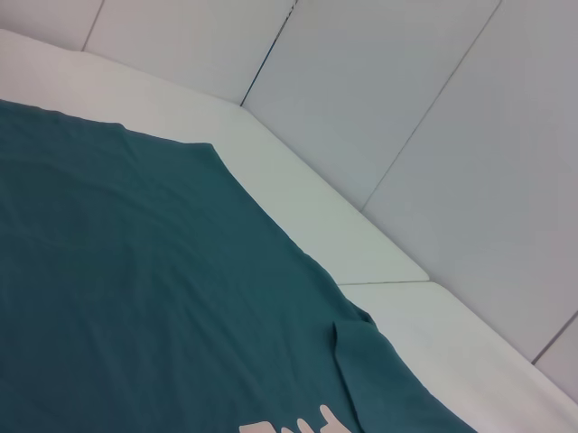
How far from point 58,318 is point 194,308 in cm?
12.4

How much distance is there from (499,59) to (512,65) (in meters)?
0.024

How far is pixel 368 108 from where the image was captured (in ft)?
3.426

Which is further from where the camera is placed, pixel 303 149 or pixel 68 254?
pixel 303 149

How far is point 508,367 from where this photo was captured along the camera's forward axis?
2.529 feet

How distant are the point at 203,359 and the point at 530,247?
24.14 inches

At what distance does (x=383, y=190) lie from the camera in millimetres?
1013

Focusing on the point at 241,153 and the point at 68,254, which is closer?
the point at 68,254

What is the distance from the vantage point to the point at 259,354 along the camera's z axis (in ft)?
1.544

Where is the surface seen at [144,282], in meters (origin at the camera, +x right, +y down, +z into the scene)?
(-0.118, 0.053, 0.467)

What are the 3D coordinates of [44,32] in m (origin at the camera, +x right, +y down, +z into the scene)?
(-0.376, -0.296, 0.877)

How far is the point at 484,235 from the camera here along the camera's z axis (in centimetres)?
89.2

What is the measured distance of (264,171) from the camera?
92.8cm

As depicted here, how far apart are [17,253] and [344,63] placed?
812 mm

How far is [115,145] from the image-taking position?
26.36 inches

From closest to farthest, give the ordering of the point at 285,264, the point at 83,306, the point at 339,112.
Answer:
the point at 83,306, the point at 285,264, the point at 339,112

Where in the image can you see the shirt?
(136,299)

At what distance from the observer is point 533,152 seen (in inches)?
33.64
